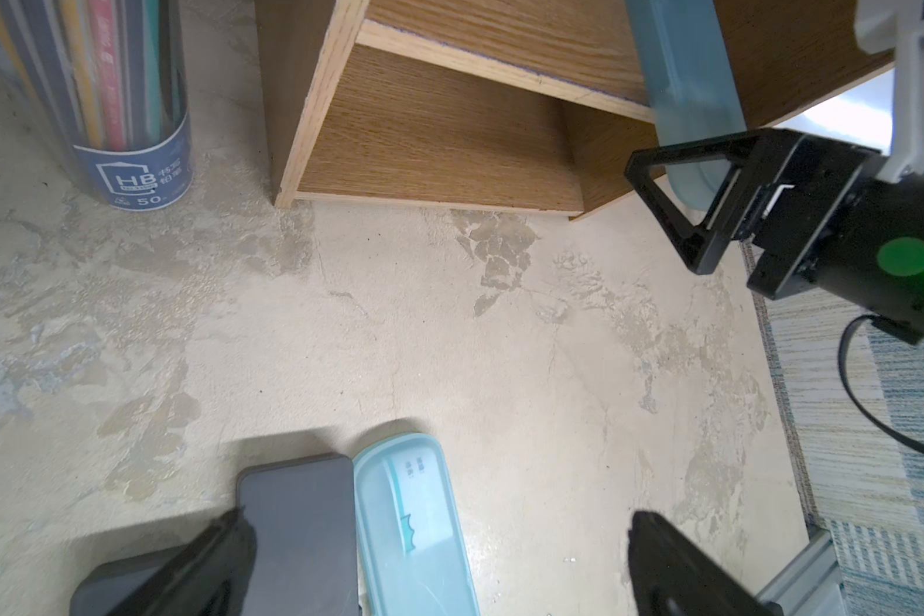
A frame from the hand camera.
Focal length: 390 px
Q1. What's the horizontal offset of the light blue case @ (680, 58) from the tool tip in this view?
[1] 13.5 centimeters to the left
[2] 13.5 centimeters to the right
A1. [2] 13.5 centimeters to the right

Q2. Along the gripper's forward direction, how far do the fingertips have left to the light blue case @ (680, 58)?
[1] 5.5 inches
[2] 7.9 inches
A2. [2] 7.9 inches

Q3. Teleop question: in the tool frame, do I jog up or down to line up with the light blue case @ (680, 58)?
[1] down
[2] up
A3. [2] up

